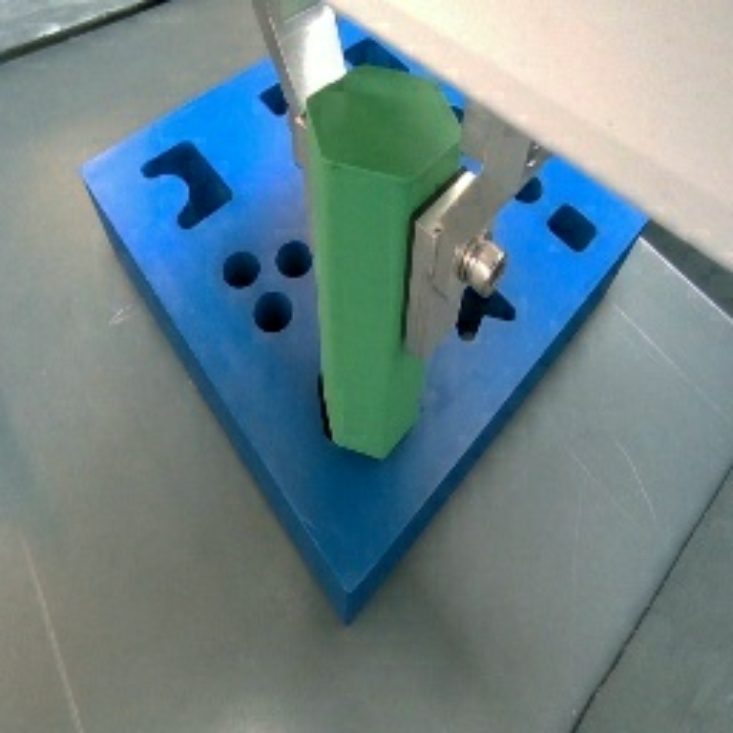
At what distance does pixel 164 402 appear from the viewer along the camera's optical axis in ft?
0.80

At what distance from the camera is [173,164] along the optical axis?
25.9cm

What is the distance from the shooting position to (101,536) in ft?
0.70

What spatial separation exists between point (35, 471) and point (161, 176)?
132mm

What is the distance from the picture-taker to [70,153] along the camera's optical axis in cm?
32.4

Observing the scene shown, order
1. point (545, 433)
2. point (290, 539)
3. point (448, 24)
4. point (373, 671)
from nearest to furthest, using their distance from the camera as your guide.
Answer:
point (448, 24), point (373, 671), point (290, 539), point (545, 433)

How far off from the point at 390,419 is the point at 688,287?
24.6cm

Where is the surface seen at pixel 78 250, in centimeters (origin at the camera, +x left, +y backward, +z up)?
(18.0, -28.6, 5.6)

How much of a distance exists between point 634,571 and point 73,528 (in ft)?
0.89

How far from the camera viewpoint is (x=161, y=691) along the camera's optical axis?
18.7 cm

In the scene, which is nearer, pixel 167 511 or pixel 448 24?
pixel 448 24

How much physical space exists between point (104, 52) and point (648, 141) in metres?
0.44

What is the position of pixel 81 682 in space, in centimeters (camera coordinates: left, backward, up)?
(11.7, -18.7, -10.1)

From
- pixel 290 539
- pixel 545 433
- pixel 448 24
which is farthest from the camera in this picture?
pixel 545 433

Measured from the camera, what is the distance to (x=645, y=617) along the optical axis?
0.653ft

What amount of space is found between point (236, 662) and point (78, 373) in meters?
0.15

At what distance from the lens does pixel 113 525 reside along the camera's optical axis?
21.5cm

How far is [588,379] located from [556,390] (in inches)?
0.83

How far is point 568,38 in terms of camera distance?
0.213ft

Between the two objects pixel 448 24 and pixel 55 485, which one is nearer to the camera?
pixel 448 24

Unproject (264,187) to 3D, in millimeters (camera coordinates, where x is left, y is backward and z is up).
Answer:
(51, -243, 73)

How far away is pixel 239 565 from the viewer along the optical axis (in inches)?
8.22
